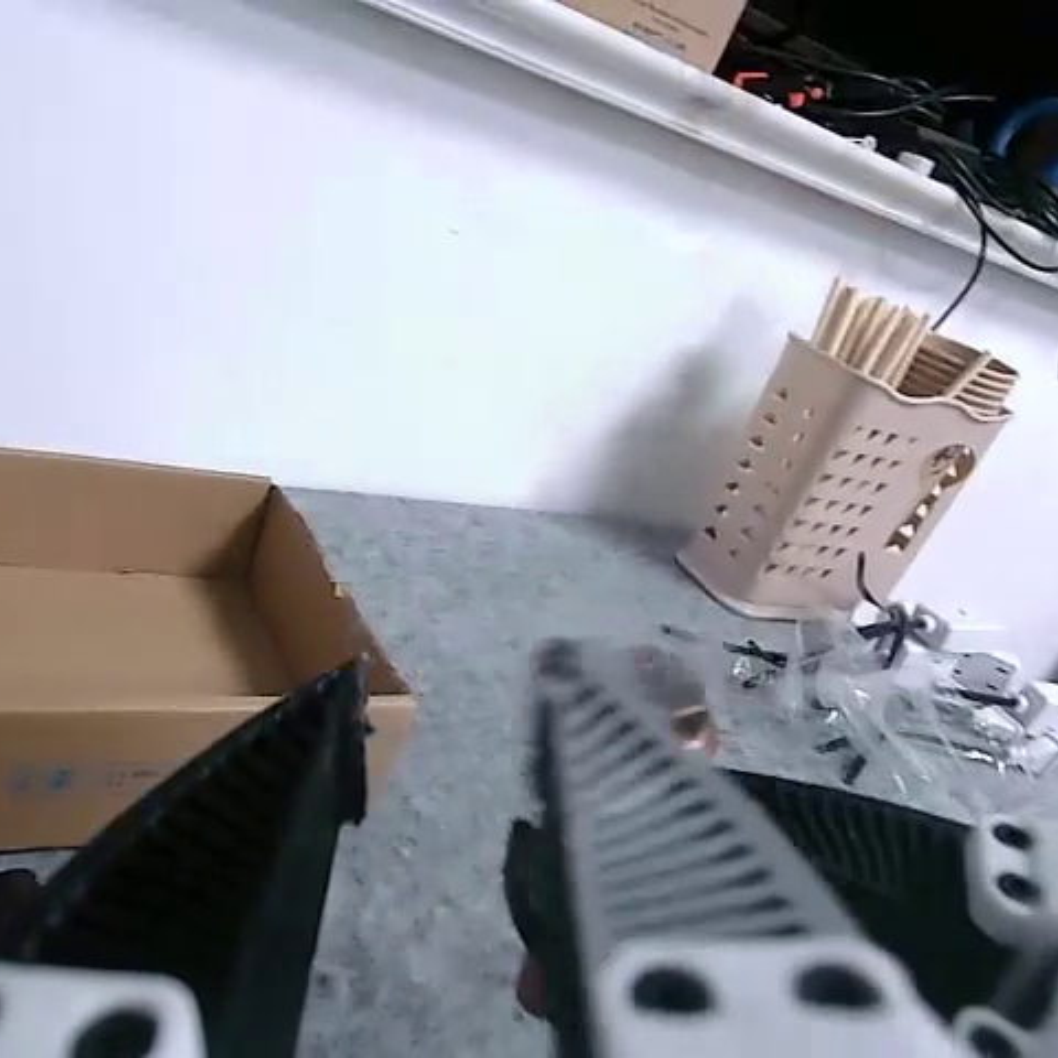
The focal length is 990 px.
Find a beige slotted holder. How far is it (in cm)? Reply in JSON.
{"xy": [865, 474], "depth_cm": 60.7}
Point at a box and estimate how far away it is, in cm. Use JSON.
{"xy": [71, 642], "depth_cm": 36.9}
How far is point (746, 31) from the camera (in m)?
0.658
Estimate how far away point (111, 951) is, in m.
0.082
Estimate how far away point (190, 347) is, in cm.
48.9
